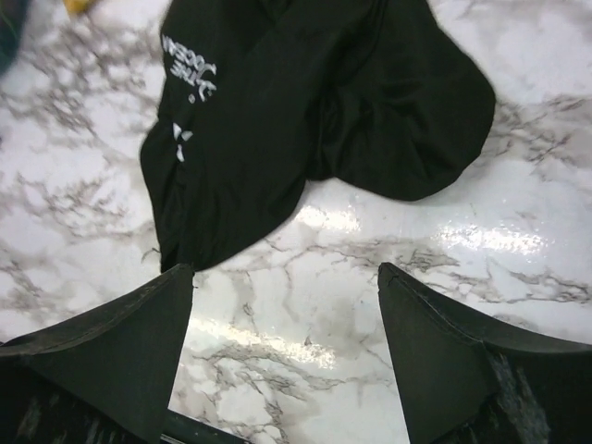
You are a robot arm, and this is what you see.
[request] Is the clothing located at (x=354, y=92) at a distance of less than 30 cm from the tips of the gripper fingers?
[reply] yes
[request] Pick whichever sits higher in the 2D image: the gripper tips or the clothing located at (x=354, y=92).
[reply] the clothing located at (x=354, y=92)
